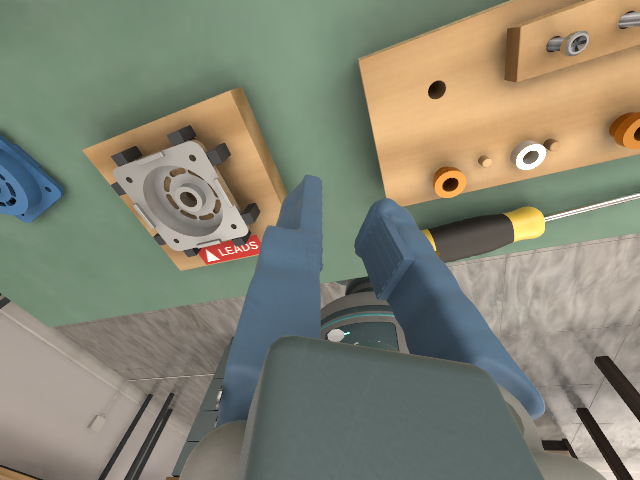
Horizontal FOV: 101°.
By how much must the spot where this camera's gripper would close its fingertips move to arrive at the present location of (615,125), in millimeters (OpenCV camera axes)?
(172, -45, 3)

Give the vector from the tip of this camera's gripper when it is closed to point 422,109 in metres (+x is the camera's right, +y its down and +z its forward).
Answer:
(0.065, -0.059, 0.011)

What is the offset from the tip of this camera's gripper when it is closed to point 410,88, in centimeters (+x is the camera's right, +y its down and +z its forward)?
(5.5, -6.8, 0.6)

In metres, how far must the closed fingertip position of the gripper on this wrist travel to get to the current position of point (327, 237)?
0.121

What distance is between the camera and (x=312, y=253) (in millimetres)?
87

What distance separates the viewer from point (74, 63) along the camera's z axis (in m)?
0.199

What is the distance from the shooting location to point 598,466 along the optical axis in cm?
226.2

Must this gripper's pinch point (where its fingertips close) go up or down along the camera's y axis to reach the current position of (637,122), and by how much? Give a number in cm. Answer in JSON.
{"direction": "up", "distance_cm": 4.2}

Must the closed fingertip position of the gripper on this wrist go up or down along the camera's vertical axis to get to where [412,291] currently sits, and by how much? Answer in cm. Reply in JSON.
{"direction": "down", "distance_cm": 4.1}

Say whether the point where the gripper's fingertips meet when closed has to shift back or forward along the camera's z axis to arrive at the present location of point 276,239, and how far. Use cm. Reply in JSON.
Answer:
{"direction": "back", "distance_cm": 6.2}

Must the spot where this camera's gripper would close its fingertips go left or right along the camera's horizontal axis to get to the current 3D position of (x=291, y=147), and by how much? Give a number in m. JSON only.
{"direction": "left", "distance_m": 0.021}

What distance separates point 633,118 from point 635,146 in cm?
1.6

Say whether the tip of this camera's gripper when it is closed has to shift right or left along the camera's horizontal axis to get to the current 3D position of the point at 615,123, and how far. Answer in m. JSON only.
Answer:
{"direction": "right", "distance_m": 0.173}

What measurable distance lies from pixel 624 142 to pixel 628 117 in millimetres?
13

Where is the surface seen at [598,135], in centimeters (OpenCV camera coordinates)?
(16.8, -6.3, 15.9)

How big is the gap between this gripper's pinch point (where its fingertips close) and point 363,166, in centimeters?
9.2

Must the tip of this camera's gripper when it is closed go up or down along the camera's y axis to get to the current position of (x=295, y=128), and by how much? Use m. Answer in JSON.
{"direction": "up", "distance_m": 0.068}

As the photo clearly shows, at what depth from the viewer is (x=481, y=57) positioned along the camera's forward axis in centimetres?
14.3

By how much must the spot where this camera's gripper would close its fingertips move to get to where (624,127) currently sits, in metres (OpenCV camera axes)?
(0.169, -0.041, -0.005)

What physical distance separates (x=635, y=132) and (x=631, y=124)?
16 mm
